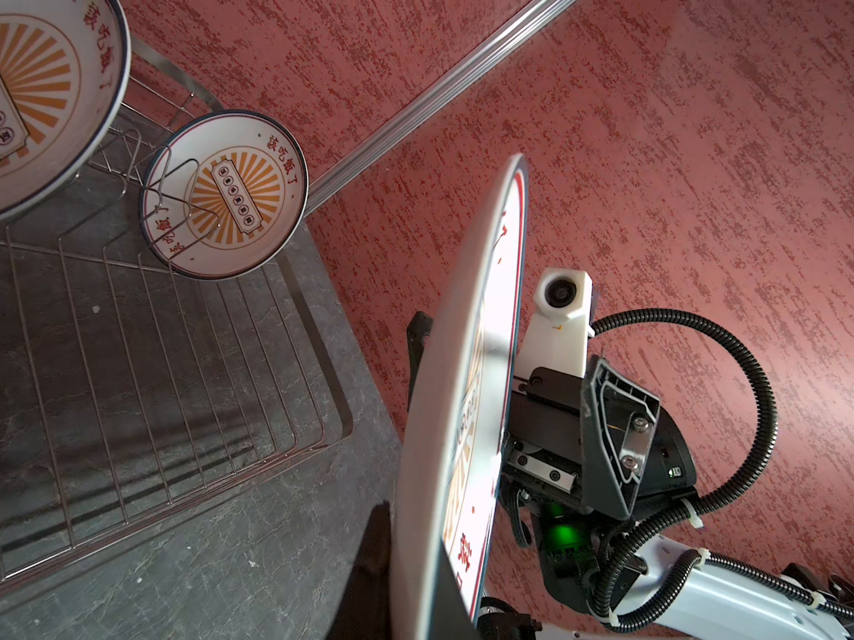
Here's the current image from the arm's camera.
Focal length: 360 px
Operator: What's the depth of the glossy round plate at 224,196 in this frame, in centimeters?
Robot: 38.0 centimeters
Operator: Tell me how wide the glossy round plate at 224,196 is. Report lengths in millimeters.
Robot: 176 millimeters
